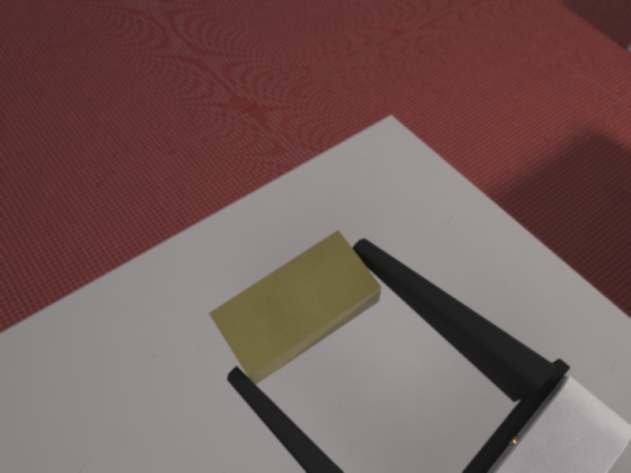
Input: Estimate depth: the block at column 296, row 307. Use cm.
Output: 27.4
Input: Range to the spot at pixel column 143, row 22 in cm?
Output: 204.1
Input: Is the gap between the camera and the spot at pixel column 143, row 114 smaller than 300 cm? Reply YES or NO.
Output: YES
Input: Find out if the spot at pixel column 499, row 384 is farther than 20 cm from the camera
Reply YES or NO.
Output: YES
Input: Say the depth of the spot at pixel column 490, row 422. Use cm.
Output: 40.4
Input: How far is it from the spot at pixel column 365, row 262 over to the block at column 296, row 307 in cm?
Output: 4.2
